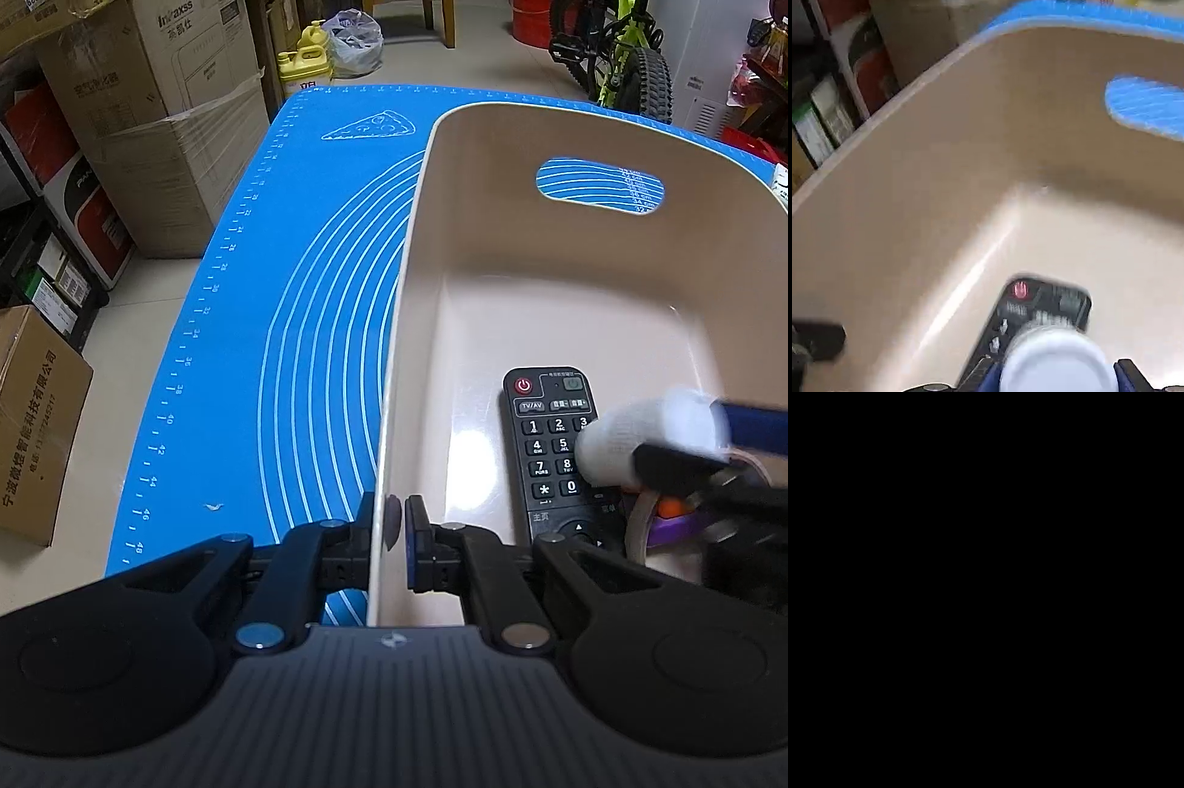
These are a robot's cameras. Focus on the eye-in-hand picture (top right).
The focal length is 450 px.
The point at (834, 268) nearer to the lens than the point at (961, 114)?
Yes
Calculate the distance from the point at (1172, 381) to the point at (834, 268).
Around 0.176 meters
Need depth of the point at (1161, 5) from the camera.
Around 1.452 meters
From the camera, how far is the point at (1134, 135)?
Around 0.255 meters
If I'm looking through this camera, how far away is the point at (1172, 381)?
Around 0.204 meters
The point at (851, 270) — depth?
Around 0.209 meters
